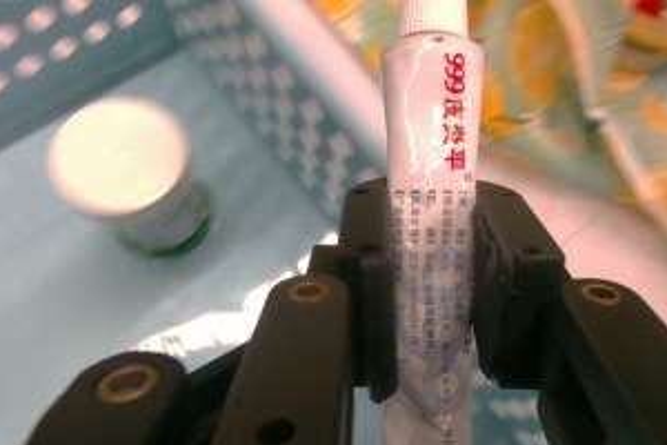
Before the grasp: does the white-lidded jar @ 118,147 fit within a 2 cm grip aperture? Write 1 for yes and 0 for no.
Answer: 0
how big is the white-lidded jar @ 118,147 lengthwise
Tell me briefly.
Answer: Based on the photo, the length of the white-lidded jar @ 118,147 is estimated at 6.2 cm.
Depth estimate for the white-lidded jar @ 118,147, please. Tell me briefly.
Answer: The depth of the white-lidded jar @ 118,147 is 15.5 cm.
